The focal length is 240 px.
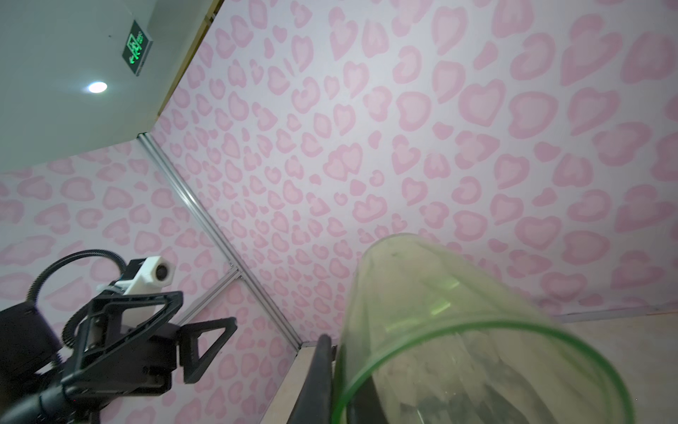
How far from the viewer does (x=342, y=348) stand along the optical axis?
3.35 inches

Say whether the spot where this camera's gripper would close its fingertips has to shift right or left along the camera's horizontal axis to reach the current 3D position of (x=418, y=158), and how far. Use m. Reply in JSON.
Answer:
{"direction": "right", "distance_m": 0.179}

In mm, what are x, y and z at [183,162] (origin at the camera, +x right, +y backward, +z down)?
(-544, -835, -170)

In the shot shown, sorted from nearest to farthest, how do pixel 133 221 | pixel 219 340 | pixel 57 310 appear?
pixel 219 340 → pixel 57 310 → pixel 133 221

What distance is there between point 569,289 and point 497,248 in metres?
0.154

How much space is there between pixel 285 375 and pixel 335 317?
1.126 feet

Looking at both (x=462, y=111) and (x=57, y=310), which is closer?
(x=462, y=111)

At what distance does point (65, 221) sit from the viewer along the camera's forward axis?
2.092 ft

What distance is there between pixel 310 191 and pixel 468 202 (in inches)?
15.54

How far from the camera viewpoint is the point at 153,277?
0.962 ft

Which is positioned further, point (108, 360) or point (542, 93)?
point (542, 93)

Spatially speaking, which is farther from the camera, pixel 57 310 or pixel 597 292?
pixel 57 310

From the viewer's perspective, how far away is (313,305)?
874 millimetres

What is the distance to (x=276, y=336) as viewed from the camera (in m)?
0.972

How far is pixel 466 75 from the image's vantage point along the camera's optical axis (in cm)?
42.2

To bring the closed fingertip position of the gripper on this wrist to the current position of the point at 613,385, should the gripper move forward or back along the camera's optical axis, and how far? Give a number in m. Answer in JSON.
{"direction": "back", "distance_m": 0.022}

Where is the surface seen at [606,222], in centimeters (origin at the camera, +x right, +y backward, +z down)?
(48.1, -42.1, 1.4)

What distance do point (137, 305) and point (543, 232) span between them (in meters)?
0.649

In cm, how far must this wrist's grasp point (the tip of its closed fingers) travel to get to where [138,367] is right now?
26.8

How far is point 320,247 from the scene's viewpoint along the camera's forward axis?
74.6cm

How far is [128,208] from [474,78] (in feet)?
3.227

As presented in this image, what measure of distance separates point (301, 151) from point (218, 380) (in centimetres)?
74.7

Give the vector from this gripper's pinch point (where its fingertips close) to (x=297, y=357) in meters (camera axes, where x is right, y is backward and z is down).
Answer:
(-0.154, -0.829, 0.474)

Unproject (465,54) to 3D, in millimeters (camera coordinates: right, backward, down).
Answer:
(224, -410, -258)

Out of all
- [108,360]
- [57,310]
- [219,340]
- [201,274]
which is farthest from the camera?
[201,274]

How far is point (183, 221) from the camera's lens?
85.2 cm

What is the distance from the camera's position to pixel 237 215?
0.841 meters
